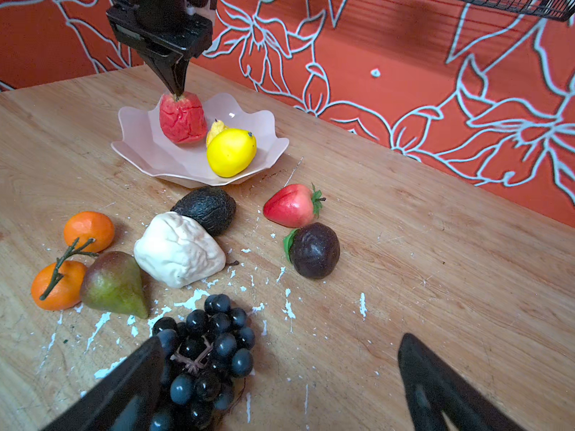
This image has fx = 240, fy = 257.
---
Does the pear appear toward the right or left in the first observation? Left.
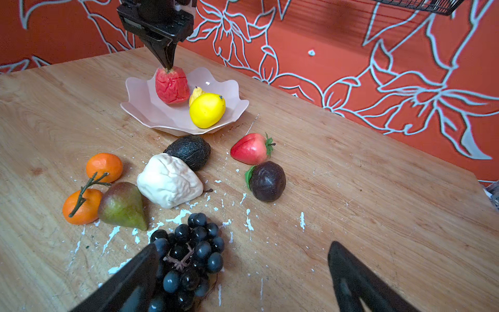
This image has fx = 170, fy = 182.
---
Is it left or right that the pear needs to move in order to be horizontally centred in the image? Right.
